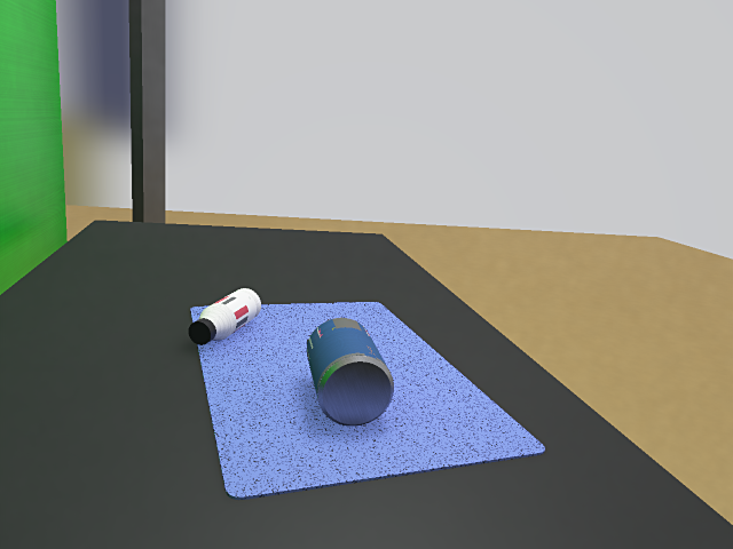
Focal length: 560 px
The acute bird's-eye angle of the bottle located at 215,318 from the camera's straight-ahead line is 13°.
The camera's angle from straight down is 75°.
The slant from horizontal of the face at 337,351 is 29°.
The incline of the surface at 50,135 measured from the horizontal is 90°.
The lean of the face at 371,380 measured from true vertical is 0°.
